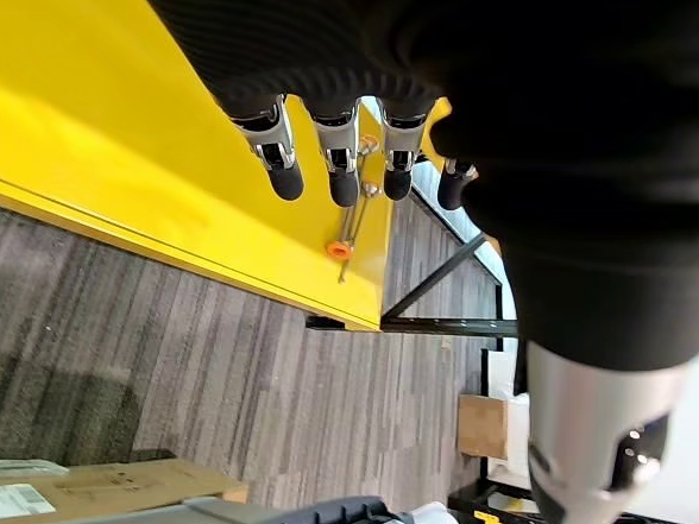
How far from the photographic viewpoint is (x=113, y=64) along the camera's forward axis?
397 millimetres

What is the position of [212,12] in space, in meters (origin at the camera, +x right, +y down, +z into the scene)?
(-0.025, -0.045, 0.070)

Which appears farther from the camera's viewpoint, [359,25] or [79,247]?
[79,247]

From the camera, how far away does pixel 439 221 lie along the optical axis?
1567mm

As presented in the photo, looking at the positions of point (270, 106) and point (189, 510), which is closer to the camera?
point (270, 106)

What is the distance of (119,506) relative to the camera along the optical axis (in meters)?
0.367

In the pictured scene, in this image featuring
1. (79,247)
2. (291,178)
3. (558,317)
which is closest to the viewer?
(558,317)

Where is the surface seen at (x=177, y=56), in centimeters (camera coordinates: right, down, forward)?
(-20.0, -24.0, 45.5)

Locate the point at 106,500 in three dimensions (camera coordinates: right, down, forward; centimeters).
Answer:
(-24.6, 24.3, 37.7)

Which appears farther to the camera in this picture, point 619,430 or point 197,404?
point 197,404

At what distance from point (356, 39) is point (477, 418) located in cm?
163.4

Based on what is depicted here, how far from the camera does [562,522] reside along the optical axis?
7.8 centimetres

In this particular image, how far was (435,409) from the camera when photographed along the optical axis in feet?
4.462

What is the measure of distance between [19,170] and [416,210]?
3.973ft

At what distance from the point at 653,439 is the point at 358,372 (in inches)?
38.42

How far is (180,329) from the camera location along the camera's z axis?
24.07 inches

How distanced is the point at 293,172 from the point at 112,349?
0.494 m

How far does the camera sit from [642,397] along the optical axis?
59mm

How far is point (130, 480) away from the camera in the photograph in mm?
450

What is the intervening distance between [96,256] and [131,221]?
180 millimetres

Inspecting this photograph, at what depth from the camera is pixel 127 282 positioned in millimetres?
553

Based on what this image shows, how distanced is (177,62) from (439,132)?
0.491 meters

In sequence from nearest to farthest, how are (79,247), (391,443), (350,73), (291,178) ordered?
(350,73)
(291,178)
(79,247)
(391,443)
